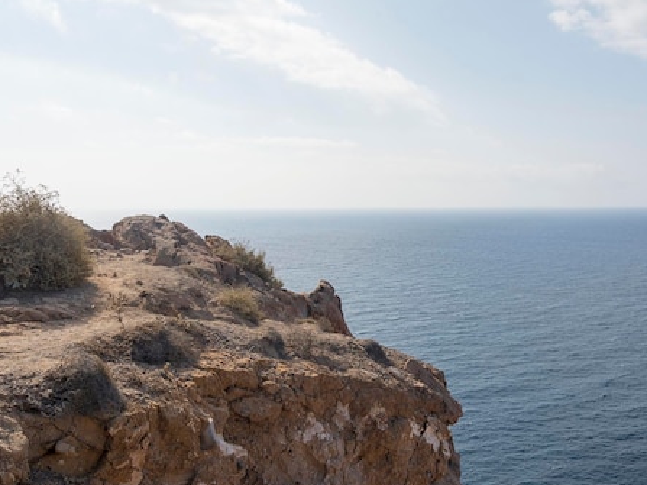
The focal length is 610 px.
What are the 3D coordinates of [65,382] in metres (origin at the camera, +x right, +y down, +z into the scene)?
(-4.79, 2.62, 12.07)

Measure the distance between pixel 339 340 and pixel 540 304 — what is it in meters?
64.4

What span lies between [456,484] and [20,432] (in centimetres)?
1437

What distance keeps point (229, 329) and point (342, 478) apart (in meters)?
5.12

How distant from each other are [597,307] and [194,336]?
233 feet

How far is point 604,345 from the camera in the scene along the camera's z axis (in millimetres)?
59091

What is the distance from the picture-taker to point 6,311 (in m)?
16.6

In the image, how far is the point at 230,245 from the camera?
2897cm

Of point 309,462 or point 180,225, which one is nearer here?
point 309,462

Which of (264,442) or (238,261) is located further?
(238,261)

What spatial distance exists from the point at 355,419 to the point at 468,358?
3984cm

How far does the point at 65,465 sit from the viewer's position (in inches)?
452

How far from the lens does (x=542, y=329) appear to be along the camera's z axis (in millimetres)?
65336

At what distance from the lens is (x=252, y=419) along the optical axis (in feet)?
49.4

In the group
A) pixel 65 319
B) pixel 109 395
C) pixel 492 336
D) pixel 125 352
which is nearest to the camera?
pixel 109 395

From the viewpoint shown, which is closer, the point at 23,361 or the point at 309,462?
the point at 23,361

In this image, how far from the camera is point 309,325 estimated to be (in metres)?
22.2

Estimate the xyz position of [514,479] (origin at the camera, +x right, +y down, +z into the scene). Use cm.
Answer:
(1122, 1391, 3575)

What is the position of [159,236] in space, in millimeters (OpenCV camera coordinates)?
(-7364, -278, 28609)

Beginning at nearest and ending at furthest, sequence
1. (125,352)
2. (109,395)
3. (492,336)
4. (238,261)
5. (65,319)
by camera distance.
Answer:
(109,395) < (125,352) < (65,319) < (238,261) < (492,336)

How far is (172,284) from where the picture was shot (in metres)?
20.8

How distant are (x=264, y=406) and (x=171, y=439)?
2953mm

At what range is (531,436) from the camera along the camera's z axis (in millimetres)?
40658
